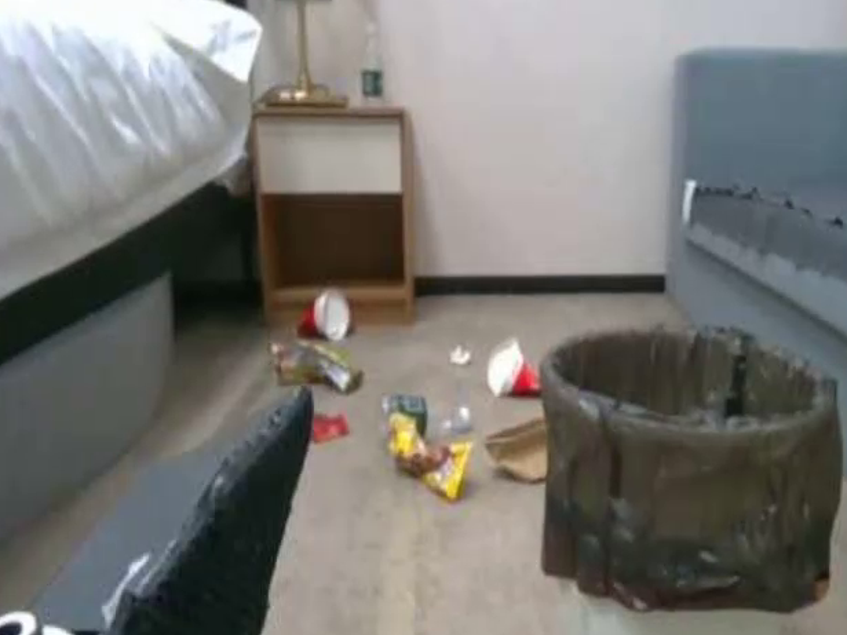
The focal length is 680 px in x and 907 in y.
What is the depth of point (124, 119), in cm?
105.5
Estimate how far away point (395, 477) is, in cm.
105.3
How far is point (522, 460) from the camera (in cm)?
106.7
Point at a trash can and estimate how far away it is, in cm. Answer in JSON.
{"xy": [693, 484], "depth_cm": 48.9}
